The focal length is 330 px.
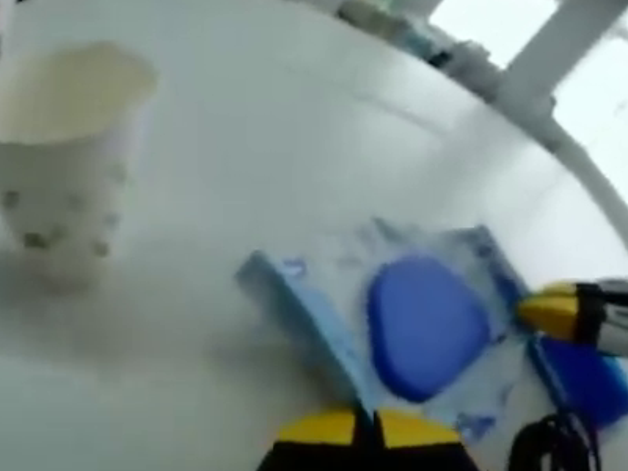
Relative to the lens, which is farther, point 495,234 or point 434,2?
point 434,2

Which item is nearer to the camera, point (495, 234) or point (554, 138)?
point (495, 234)

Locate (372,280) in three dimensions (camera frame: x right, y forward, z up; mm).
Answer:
(33, 185, -25)

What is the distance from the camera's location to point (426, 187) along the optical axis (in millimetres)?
320

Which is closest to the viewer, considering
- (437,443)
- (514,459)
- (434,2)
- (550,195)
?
(437,443)

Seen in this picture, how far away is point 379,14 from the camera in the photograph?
267.7 cm

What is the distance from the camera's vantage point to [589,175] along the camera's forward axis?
1839 mm

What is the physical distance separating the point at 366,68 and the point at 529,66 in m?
2.846

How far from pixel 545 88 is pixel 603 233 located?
6.722 ft

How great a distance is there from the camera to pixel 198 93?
252mm

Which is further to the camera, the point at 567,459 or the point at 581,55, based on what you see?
the point at 581,55

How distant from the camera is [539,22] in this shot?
7.472ft

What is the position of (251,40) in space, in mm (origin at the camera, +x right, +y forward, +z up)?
(-93, 396, 267)

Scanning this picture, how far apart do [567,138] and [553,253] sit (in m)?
2.436

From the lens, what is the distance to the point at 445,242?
232 millimetres

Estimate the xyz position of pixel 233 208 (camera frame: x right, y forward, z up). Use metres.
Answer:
(-0.046, 0.187, 0.016)

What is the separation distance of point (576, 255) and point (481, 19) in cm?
385.6

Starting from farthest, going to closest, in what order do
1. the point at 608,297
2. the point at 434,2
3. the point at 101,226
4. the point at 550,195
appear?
the point at 434,2
the point at 550,195
the point at 608,297
the point at 101,226

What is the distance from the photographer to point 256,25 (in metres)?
0.450

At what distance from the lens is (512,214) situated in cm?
40.5

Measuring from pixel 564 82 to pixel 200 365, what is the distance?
10.448 feet

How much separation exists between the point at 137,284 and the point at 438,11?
4925mm

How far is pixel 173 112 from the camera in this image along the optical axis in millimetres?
222
